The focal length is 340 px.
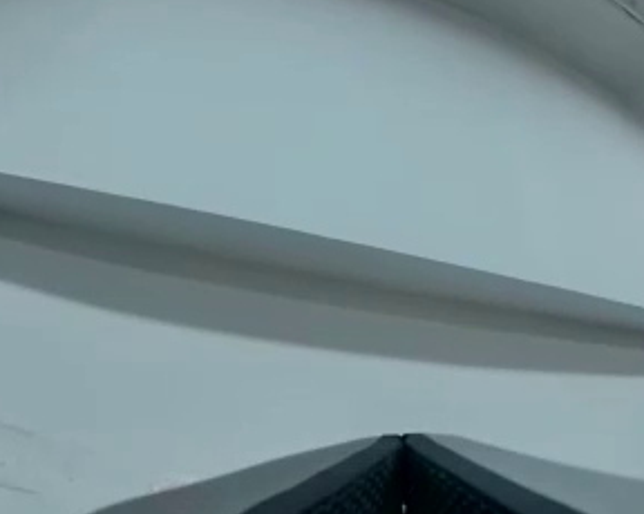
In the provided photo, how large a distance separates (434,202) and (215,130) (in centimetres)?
46.0

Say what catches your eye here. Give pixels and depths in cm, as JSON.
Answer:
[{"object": "wall", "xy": [336, 108], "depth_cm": 74.5}]

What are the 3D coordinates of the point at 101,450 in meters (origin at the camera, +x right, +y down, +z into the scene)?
(-0.375, 0.312, 0.484)

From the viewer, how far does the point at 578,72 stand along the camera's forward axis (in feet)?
4.625

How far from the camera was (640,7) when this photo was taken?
3.654 ft

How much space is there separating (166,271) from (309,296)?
11.23 inches

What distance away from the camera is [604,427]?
24.35 inches

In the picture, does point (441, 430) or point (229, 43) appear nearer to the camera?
point (441, 430)

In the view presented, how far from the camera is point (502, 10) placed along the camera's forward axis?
1322mm

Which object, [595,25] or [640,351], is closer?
[640,351]

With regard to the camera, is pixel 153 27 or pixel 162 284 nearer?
pixel 162 284

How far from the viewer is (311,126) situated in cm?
69.9

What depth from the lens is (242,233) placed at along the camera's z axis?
589 mm

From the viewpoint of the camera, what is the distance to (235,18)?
88.2cm

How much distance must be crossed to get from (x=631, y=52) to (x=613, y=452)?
6.747ft

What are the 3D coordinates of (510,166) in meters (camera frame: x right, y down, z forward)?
(0.490, -0.244, 0.780)

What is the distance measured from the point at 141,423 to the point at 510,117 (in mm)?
1221

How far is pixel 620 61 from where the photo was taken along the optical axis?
1297mm
